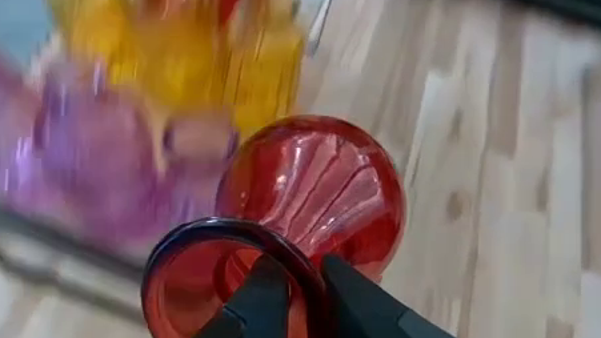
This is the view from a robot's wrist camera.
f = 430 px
the surface at (592, 233)-the surface at (125, 310) closer to camera:
The surface at (125, 310).
the surface at (167, 286) z distance from camera:
4.1 in.
deeper object, the surface at (197, 11) vs the surface at (172, 326):
The surface at (197, 11).
depth margin the surface at (133, 33) over the surface at (227, 276):
7.1 in.
3D dist the surface at (197, 11) to the surface at (172, 326):
8.8 in.
